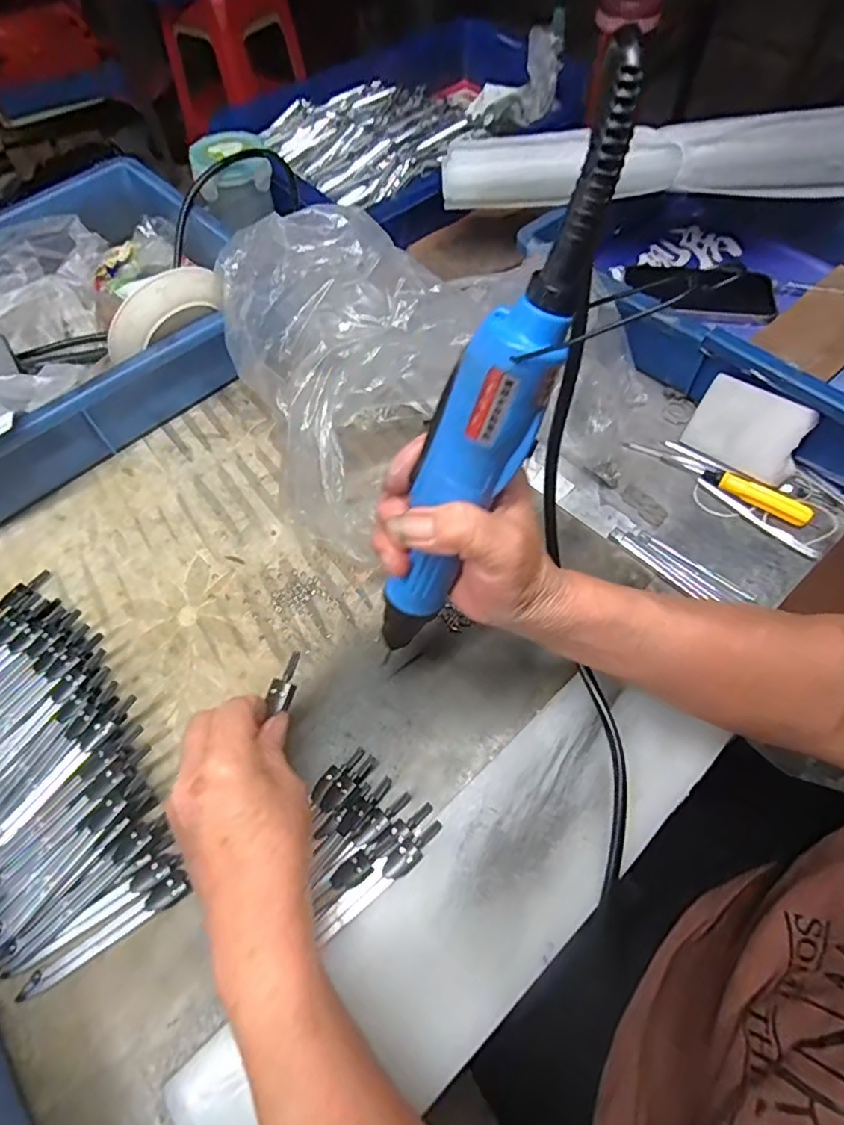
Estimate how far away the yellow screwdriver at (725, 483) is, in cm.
46.4
